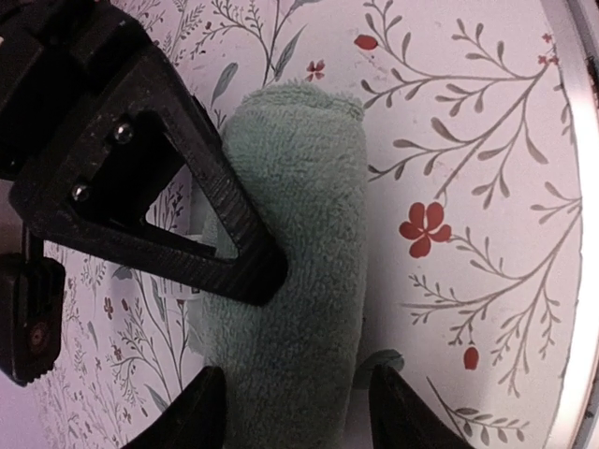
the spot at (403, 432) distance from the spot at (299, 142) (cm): 8.2
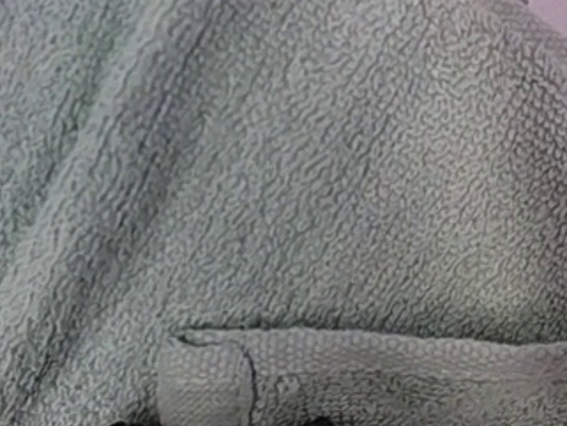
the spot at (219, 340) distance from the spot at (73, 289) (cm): 2.3
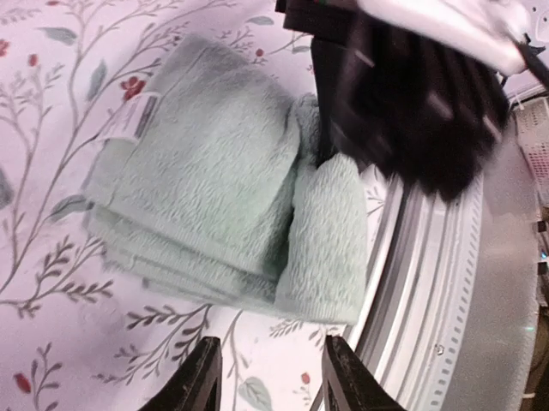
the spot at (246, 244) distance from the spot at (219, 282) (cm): 2.3
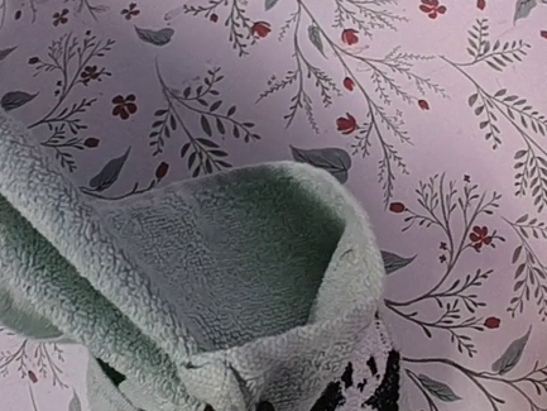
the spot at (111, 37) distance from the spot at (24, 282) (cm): 19.6
